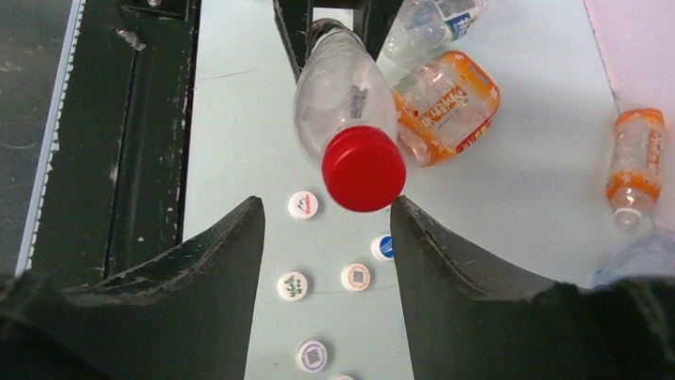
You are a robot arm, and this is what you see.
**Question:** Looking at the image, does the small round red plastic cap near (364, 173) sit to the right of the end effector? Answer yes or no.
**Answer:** yes

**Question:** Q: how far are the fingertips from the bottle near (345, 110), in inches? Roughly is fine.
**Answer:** About 2 in from the bottle near (345, 110).

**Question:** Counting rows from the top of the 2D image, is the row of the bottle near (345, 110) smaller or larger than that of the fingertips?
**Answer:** The row number is smaller for the bottle near (345, 110).

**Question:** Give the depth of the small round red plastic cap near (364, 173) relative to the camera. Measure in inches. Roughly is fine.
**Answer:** Close to 6 in.

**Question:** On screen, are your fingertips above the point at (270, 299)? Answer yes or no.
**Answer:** Yes.

